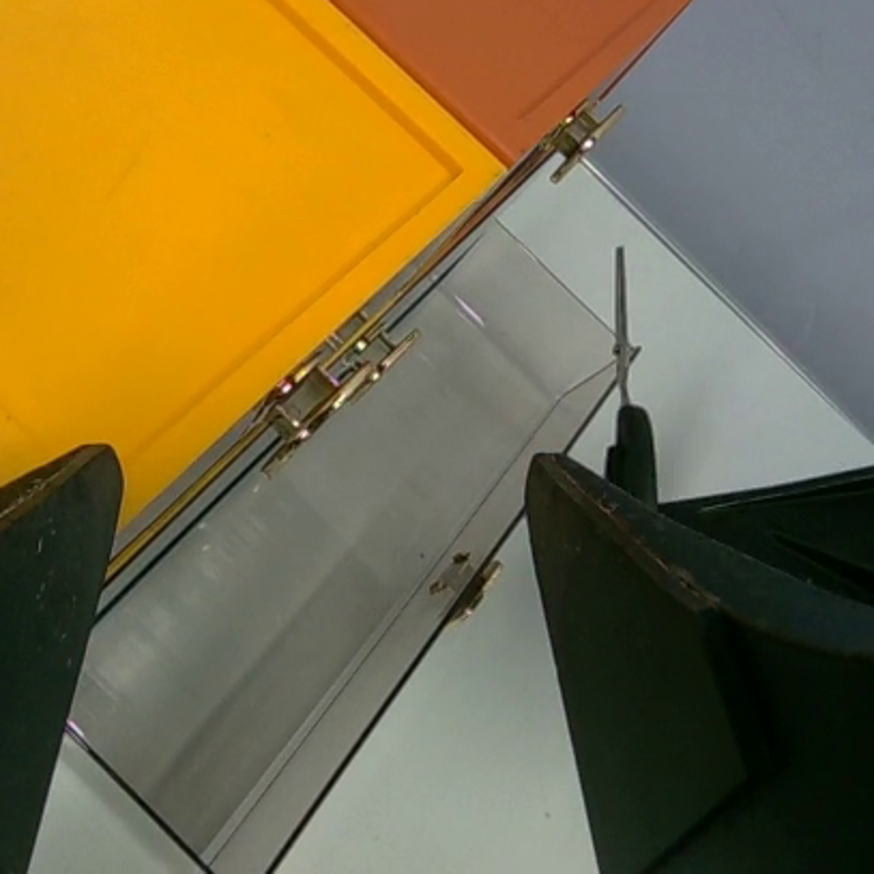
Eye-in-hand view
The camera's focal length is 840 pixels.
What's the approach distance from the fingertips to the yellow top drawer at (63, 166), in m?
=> Approximately 0.073 m
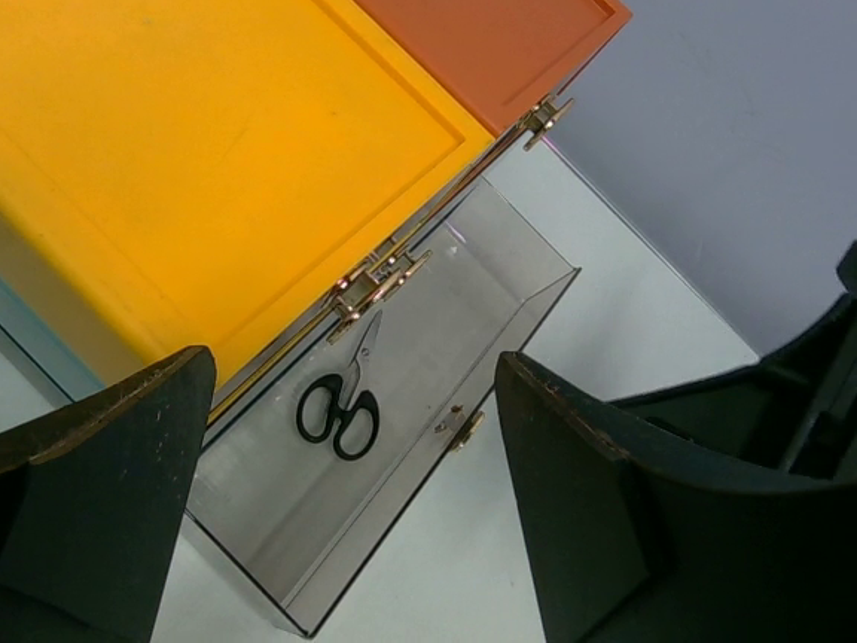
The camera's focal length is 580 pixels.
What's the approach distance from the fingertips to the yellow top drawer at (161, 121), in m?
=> Approximately 0.082 m
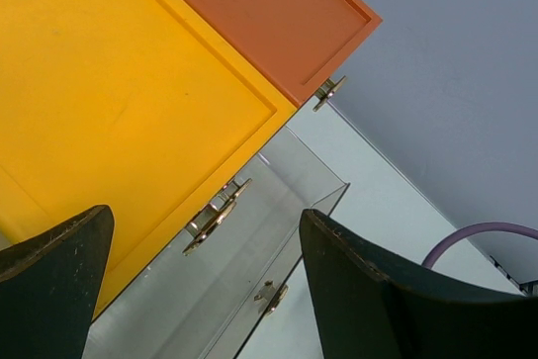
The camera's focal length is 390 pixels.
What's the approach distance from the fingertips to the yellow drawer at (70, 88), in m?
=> Approximately 0.064 m
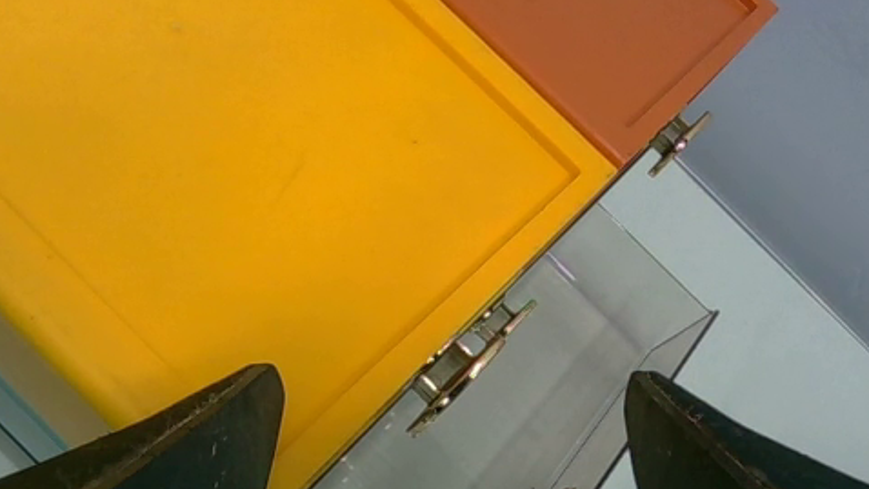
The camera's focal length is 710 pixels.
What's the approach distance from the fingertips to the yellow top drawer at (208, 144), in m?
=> Approximately 0.066 m
